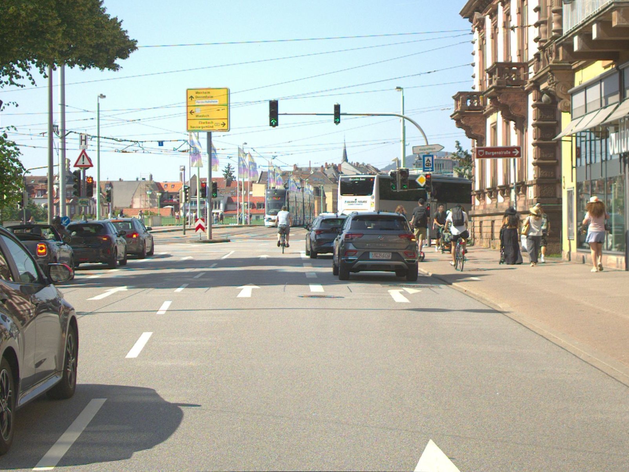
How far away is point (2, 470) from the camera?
26.2 ft

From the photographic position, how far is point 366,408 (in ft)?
34.1

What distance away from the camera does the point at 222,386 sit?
1164 centimetres

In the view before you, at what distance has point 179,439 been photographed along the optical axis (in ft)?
29.5

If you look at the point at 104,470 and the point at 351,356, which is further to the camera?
the point at 351,356

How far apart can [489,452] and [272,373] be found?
13.0ft

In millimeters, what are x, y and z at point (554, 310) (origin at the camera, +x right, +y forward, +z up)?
(3666, 20590, -1131)

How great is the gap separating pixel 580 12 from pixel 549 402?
2232 cm

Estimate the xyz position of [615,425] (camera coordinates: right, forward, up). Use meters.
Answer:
(2.21, 9.95, -1.39)

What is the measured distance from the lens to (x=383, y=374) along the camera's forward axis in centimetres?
1247

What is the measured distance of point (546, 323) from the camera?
735 inches

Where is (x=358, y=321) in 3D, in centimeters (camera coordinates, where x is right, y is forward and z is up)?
(60, 1815, -115)

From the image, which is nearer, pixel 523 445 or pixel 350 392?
pixel 523 445

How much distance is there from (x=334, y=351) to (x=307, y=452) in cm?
596

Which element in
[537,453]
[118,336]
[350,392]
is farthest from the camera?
[118,336]

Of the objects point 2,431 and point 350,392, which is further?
point 350,392

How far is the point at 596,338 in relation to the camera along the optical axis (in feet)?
53.7

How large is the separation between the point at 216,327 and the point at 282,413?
734 cm

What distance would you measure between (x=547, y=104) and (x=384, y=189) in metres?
22.0

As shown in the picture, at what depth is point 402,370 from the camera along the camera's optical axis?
1290cm

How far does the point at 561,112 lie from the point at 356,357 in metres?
30.7

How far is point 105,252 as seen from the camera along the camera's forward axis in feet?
127

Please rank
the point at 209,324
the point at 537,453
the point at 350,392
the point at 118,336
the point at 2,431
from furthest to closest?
the point at 209,324 > the point at 118,336 > the point at 350,392 > the point at 537,453 > the point at 2,431
